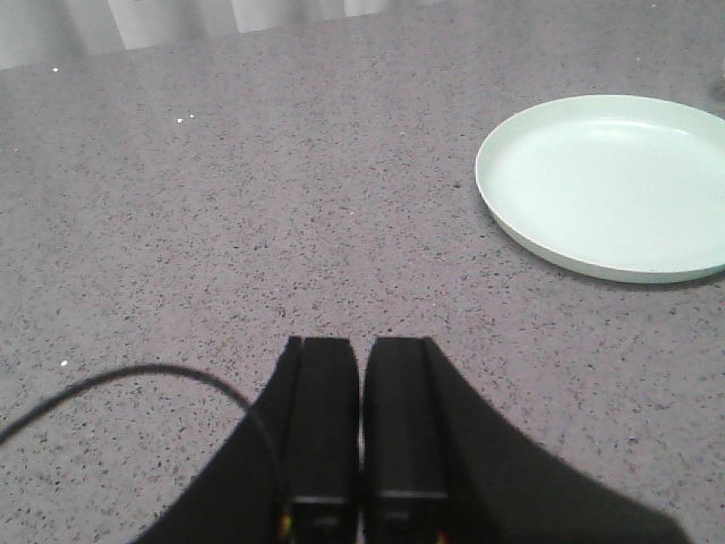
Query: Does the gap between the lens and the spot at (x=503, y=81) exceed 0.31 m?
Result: yes
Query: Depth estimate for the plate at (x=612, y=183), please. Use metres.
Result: approx. 0.377 m
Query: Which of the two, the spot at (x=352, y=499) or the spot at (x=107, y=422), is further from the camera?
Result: the spot at (x=107, y=422)
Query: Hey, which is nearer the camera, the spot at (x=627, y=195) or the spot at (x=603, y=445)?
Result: the spot at (x=603, y=445)
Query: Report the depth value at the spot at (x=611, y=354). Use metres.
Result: approx. 0.286 m
